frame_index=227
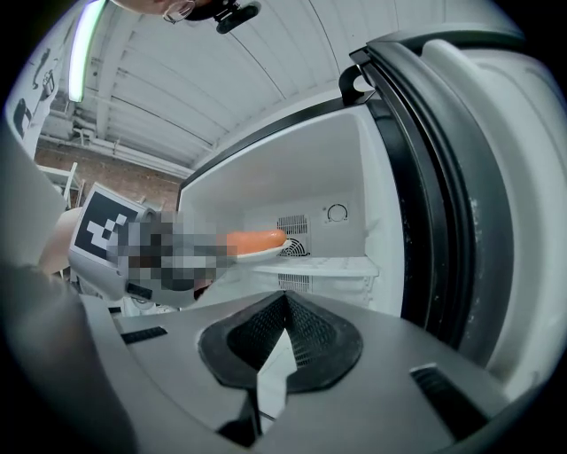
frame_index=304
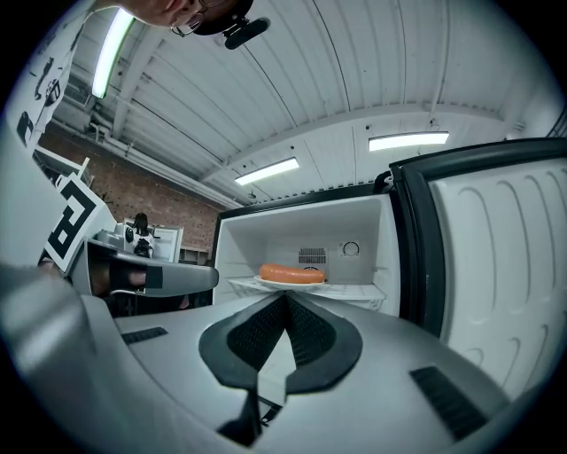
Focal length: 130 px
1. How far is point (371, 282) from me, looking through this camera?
1.0 feet.
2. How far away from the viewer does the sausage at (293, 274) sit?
0.9 feet.
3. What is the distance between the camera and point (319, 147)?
6.3 feet.
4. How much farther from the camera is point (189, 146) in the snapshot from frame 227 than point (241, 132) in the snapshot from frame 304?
0.9 feet.
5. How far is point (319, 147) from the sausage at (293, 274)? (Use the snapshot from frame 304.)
7.1 feet.
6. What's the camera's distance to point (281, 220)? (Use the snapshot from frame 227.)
1.2 feet.
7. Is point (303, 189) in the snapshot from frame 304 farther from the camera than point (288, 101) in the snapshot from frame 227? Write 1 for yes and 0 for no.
1
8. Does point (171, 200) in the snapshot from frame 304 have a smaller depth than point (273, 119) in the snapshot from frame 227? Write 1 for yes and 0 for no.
0
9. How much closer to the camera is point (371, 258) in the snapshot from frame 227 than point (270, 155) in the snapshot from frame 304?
6.4 feet.
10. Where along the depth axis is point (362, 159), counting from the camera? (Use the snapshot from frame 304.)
6.8 feet.
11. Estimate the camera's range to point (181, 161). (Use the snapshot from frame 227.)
7.5 feet.
